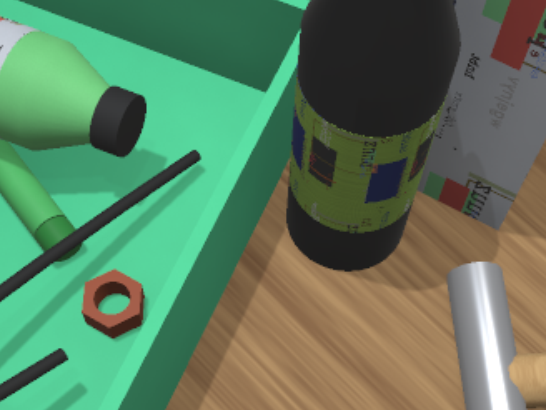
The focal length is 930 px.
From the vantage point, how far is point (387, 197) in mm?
396

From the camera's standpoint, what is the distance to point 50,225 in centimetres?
43.8

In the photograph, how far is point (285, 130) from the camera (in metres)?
0.449

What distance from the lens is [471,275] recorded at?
42.5cm

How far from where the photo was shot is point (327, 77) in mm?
338

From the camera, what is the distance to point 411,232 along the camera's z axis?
46.5 centimetres

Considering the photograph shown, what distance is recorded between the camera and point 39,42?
1.396ft
